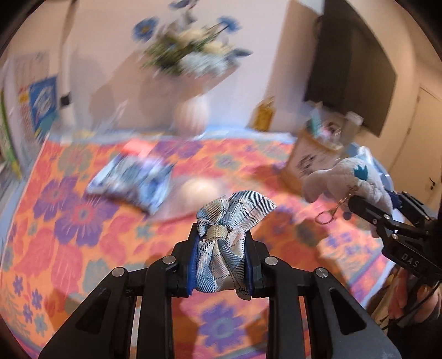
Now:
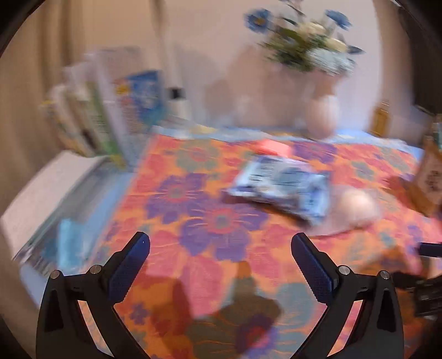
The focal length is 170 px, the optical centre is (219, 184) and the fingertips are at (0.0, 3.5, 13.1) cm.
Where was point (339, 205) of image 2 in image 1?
[178, 193]
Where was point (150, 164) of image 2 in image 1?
[39, 170]
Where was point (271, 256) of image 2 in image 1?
[116, 240]
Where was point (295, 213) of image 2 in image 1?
[138, 204]
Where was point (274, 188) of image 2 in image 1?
[117, 183]
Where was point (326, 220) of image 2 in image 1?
[166, 207]
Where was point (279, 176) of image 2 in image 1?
[124, 172]
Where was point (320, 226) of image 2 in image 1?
[160, 213]
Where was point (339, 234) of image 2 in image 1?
[182, 220]
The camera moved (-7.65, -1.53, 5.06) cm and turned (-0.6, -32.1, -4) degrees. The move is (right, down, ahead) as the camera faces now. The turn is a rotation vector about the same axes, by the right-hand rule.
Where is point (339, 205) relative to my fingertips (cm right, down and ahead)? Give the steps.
In image 1: (178, 193)
Lens distortion: too large to triangulate
Depth by eye ~ 17.0 cm
Right of the camera ~ 14.8 cm
Down from the camera ~ 2.6 cm
From the fingertips = (right, down, depth) - fingertips = (14.8, 2.6, 17.0) - (0.0, 3.5, 13.1) = (14.8, -0.9, 3.9) cm
Would closing now pinch that exact spot? no
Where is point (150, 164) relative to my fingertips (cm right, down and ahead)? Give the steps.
In image 1: (39, 170)
Lens distortion: too large to triangulate
Depth by eye ~ 32.5 cm
Right of the camera ~ -13.9 cm
Down from the camera ~ -4.1 cm
From the fingertips = (right, down, depth) - fingertips = (-13.9, -4.1, 32.5) - (0.0, 3.5, 13.1) = (-13.9, -7.6, 19.4) cm
Would closing now pinch that exact spot? no
